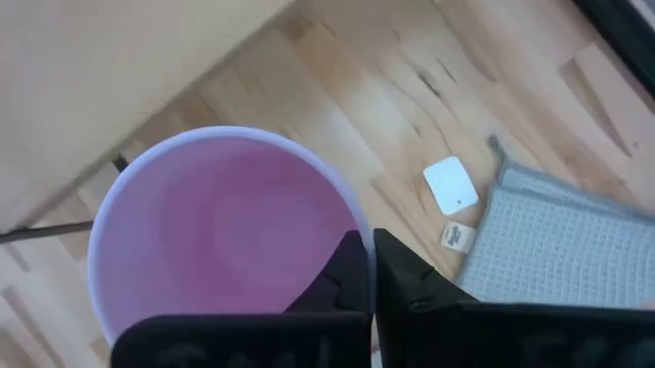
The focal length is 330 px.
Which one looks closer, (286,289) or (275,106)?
(286,289)

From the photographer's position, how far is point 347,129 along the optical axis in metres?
0.32

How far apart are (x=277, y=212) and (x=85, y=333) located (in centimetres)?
33.3

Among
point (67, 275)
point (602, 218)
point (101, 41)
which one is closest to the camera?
point (101, 41)

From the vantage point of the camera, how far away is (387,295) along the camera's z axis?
0.08 meters

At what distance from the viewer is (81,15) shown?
0.18 meters

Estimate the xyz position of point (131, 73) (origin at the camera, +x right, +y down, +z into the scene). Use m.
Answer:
(-0.107, -0.061, 0.178)

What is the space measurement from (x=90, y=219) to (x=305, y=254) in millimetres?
302

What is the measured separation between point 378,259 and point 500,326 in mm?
49

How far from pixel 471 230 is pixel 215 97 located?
27.6 cm

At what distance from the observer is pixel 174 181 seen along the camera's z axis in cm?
11.6

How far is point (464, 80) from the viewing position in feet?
1.02

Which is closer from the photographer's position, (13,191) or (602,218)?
(13,191)

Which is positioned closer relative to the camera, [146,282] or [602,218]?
[146,282]

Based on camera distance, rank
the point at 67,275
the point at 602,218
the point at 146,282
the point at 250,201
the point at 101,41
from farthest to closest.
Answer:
the point at 67,275, the point at 602,218, the point at 101,41, the point at 250,201, the point at 146,282

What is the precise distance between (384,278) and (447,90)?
0.28m

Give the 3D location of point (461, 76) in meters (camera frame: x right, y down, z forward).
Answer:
(0.125, -0.103, 0.310)

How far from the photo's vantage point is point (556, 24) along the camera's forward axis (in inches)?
11.96

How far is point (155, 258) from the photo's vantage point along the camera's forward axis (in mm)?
121

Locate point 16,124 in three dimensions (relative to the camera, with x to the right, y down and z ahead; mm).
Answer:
(-173, -34, 183)

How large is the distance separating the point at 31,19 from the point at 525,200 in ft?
1.25

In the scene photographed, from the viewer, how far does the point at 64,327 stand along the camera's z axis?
0.34 meters

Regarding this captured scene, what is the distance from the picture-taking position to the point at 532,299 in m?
0.30
